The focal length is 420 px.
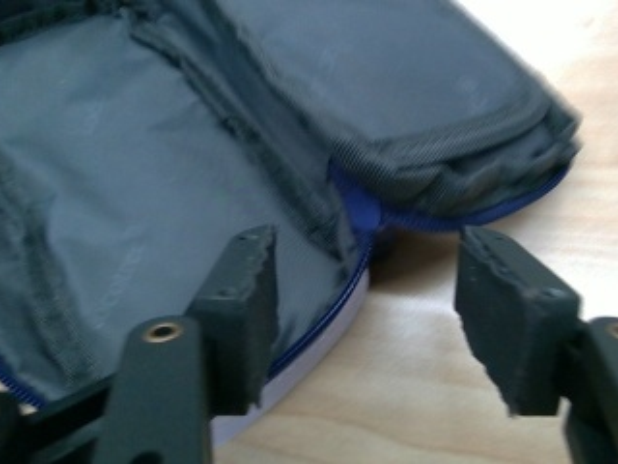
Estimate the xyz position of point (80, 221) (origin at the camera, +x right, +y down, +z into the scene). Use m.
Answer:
(-0.091, -0.004, 0.173)

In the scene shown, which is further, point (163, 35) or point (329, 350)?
point (163, 35)

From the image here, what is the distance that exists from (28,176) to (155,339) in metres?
0.160

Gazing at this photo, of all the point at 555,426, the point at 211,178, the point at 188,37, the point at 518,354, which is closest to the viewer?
the point at 518,354

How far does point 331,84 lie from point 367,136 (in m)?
0.041

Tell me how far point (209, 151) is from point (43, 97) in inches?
3.80

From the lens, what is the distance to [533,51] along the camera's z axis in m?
0.169

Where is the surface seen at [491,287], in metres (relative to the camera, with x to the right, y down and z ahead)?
(0.035, 0.011, 0.079)

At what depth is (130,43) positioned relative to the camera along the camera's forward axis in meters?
0.215

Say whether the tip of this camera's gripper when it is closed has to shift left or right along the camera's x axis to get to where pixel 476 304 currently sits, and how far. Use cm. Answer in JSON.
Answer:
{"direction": "right", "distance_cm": 1.9}

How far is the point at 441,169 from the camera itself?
106 millimetres

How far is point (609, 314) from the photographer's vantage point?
0.410 feet

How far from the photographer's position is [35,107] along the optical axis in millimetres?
207

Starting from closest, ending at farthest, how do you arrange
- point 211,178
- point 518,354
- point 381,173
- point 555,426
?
point 518,354 → point 381,173 → point 555,426 → point 211,178

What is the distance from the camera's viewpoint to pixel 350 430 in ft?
0.424

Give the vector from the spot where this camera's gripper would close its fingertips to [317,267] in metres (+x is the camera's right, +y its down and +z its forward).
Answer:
(-0.012, 0.005, 0.027)

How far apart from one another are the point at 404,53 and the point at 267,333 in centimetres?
10.4

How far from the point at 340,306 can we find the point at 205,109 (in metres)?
0.117

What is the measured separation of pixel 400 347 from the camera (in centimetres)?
13.6

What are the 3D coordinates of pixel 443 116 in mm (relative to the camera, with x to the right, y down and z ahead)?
(40, -34, 122)

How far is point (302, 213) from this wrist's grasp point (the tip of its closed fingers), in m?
0.047

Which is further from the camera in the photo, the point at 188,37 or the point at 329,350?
the point at 188,37

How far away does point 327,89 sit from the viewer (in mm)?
129

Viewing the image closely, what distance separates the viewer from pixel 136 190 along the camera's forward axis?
0.177 meters

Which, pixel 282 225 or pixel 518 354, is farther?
pixel 282 225

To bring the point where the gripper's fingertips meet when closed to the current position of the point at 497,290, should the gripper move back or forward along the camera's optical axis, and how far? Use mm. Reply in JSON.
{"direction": "back", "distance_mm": 35}

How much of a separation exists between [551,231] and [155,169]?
0.155m
